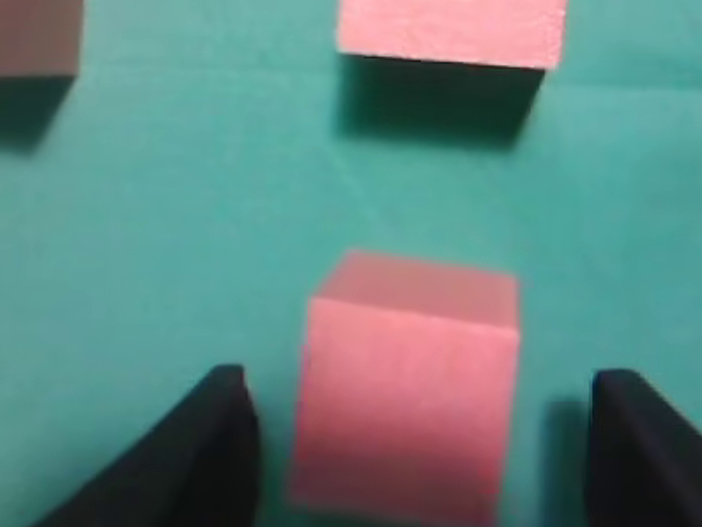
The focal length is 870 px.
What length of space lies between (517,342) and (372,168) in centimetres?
4.4

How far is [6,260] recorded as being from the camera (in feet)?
0.535

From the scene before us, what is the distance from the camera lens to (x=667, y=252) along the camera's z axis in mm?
145

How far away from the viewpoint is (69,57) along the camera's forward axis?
5.83 inches

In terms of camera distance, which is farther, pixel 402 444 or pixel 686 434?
pixel 402 444

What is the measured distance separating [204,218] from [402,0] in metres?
0.060

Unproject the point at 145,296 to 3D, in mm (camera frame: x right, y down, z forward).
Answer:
(-36, 6, 160)

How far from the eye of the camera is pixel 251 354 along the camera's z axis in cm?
15.9

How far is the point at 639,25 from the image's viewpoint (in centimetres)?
13.8

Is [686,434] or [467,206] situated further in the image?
[467,206]

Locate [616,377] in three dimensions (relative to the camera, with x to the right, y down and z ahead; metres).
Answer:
(0.034, 0.015, 0.112)

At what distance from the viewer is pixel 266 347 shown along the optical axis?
0.158 metres

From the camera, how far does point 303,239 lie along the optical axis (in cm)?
15.3

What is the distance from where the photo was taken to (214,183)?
0.502 ft

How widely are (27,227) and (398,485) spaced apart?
0.083 metres

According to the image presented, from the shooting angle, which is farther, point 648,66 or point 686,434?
point 648,66

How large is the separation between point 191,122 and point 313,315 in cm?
4.7

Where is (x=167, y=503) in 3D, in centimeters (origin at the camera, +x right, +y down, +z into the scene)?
(-1.7, 2.2, 8.6)

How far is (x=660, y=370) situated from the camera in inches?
5.89

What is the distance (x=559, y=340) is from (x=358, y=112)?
5.3 cm

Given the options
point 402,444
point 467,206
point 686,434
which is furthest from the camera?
point 467,206

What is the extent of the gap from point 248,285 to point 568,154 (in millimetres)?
60

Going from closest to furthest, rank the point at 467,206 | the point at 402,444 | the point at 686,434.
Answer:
the point at 686,434
the point at 402,444
the point at 467,206
